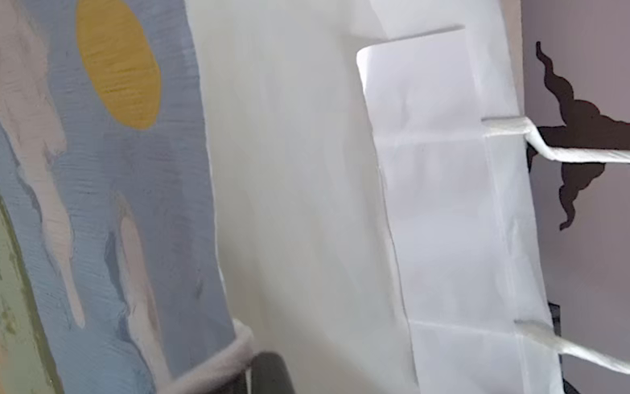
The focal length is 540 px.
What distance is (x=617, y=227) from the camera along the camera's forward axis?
2.632 ft

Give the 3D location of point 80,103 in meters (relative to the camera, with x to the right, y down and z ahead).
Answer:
(-0.059, -0.022, 0.126)

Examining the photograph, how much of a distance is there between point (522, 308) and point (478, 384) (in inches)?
1.48

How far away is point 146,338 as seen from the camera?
135 millimetres

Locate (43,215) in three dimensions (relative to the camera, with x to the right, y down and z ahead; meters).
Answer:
(-0.085, 0.005, 0.163)

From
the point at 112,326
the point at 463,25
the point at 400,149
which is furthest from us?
the point at 400,149

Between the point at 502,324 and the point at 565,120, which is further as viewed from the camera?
the point at 565,120

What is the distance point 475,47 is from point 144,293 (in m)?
0.128

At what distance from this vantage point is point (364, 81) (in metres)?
0.207

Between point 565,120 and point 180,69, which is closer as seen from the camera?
point 180,69

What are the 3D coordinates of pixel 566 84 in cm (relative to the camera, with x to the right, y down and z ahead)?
(35.6, -15.8, 81.8)

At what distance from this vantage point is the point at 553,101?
2.737ft

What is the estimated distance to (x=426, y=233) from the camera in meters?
0.217

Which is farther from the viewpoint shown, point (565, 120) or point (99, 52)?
point (565, 120)

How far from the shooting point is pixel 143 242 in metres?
0.122

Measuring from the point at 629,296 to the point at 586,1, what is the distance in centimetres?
37.4

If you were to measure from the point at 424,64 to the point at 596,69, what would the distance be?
2.299 feet

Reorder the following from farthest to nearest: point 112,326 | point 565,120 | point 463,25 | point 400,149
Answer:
point 565,120
point 400,149
point 463,25
point 112,326

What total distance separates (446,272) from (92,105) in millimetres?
146

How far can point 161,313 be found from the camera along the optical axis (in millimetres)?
124

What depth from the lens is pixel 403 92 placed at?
7.90 inches

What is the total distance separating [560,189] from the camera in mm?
845

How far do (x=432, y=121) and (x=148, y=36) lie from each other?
124 mm
